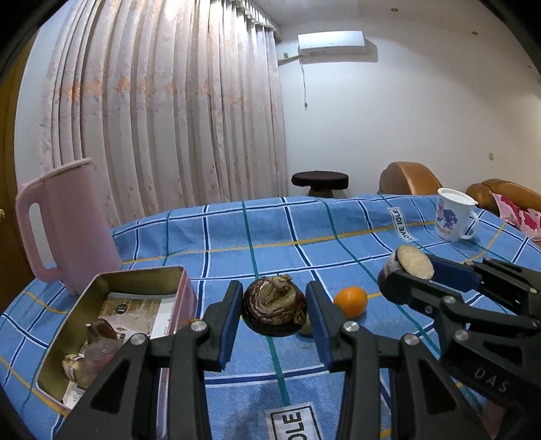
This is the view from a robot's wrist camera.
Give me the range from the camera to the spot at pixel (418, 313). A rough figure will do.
About 19 centimetres.

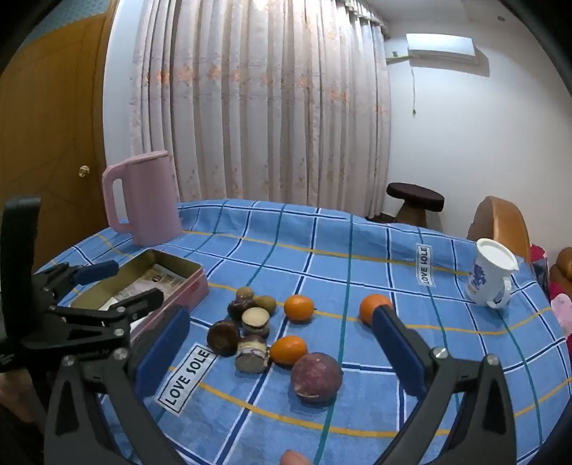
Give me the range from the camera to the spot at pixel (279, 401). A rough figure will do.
About 18 centimetres.

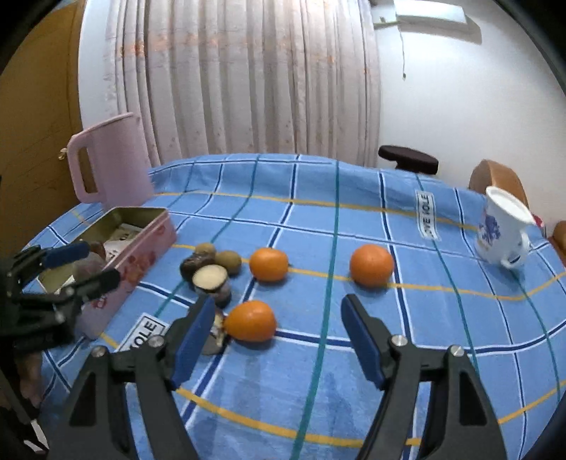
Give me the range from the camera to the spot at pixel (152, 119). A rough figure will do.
About 80 centimetres.

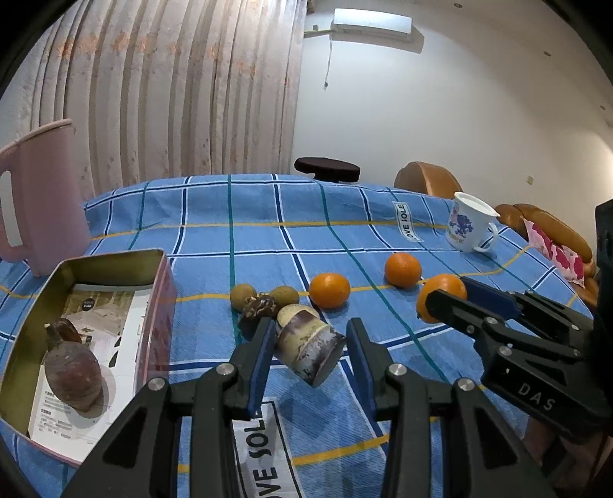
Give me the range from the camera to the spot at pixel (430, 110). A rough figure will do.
About 186 centimetres.

